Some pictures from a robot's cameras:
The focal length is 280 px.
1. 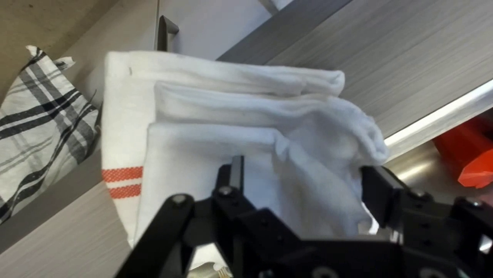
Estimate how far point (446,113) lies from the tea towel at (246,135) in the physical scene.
152 mm.
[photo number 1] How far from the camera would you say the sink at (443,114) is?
203 mm.
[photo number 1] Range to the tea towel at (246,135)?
154 mm.
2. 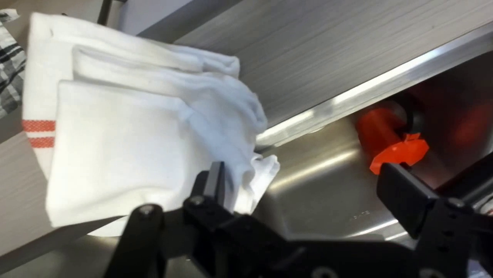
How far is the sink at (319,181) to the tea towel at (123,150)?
505 mm.
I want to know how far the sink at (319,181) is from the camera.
617 mm.
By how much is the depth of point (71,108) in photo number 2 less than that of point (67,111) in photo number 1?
217 mm.
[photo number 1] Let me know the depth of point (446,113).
202 mm.
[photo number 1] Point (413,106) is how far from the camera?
194 mm.
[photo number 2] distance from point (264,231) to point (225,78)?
116 mm.
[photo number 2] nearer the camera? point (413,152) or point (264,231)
Point (264,231).
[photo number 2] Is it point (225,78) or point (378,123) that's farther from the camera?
Point (378,123).
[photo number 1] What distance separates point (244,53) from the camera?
165 mm.
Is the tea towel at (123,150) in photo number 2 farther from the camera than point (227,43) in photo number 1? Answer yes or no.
No.
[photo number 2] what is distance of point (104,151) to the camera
179 mm.
